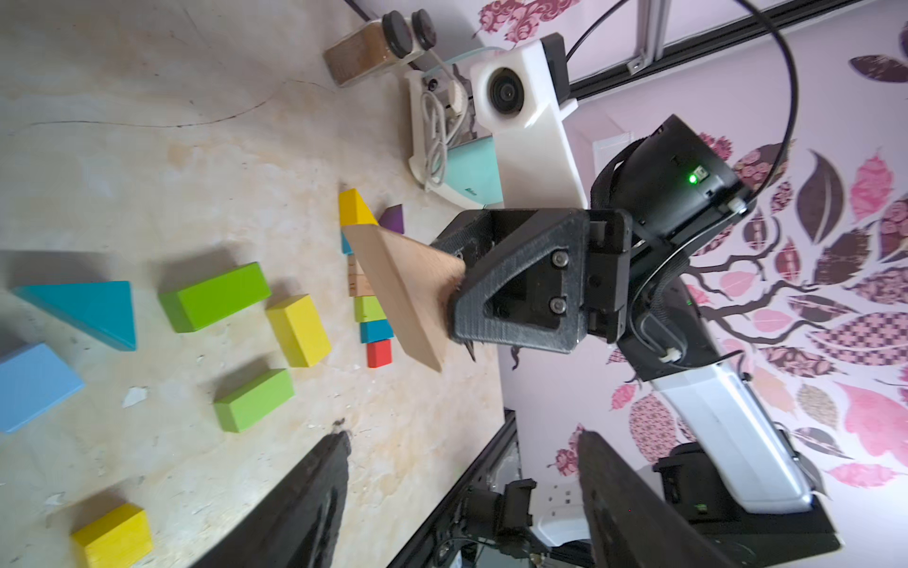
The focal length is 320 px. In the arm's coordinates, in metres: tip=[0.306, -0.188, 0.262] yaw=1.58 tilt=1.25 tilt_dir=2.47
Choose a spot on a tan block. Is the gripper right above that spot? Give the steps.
Tan block: pixel (398, 289)
Where the gripper would land: (118, 425)
Gap right in the image ≈ -0.015 m (measured in the arm's xy plane; from this camera angle, the point appears right of the landing spot)
Gap up in the image ≈ 0.046 m
Image right, in the arm's axes = (cos(yaw), sin(yaw)) = (cos(1.58), sin(1.58)) = (-0.009, 1.000)
Image up, in the arm's axes = (-sin(yaw), cos(yaw)) = (-1.000, -0.009)
Move = gap right * image right + gap up * image up = -0.015 * (-0.009, 1.000) + 0.046 * (-1.000, -0.009) = (-0.046, -0.015) m
New position = tip + move = (0.306, -0.188) + (-0.046, -0.015) = (0.260, -0.203) m
Length of the move = sqrt((-0.046)^2 + (-0.015)^2) = 0.048 m
Lined up (within 0.02 m)? 0.048 >= 0.02, so no
